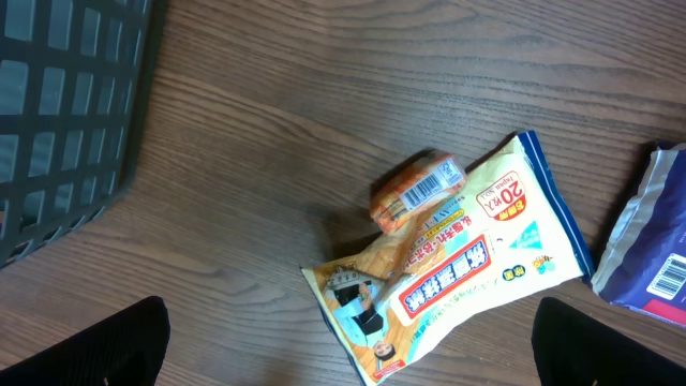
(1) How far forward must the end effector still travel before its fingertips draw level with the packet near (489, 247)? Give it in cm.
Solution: 16 centimetres.
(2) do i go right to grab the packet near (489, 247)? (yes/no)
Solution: Yes.
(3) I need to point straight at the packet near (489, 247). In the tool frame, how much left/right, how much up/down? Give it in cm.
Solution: Right by 12 centimetres, down by 9 centimetres.
